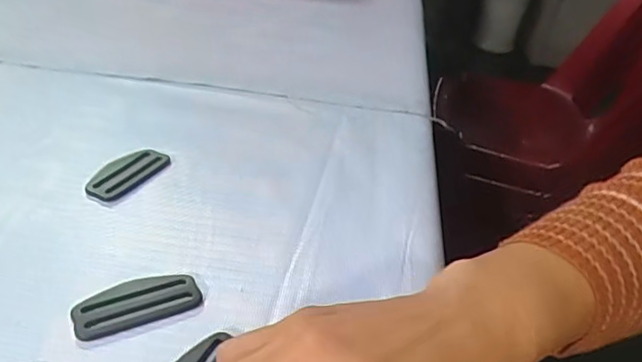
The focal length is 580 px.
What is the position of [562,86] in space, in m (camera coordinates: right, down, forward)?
(0.506, -0.197, 1.213)

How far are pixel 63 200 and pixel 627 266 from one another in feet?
1.00

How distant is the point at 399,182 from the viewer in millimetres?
409

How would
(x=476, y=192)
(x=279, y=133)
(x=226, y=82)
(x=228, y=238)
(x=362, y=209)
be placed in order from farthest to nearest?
(x=476, y=192) > (x=226, y=82) > (x=279, y=133) > (x=362, y=209) > (x=228, y=238)

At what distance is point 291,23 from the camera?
663 millimetres

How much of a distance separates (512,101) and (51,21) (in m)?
0.87

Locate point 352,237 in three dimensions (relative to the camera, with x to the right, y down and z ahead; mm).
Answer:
(19, 34, 348)

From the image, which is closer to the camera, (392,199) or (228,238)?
(228,238)

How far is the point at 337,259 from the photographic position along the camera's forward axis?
0.33 meters

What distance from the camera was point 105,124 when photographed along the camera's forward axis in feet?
1.40

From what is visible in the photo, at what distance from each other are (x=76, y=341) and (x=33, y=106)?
236 millimetres

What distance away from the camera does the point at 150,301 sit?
284 millimetres

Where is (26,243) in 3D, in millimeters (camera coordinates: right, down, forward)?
(-161, 34, 316)

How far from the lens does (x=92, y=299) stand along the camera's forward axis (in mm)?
280

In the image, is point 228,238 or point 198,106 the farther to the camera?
point 198,106

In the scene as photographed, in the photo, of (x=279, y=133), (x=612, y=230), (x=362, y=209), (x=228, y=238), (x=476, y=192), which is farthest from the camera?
(x=476, y=192)

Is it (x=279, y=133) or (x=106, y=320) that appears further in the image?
(x=279, y=133)

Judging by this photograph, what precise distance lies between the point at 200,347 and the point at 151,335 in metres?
0.03

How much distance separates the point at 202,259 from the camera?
315 mm

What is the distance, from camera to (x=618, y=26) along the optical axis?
3.932ft

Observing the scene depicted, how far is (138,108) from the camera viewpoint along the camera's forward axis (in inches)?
17.54

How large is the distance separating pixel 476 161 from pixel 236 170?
627 millimetres

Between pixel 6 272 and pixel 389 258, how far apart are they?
20.5cm
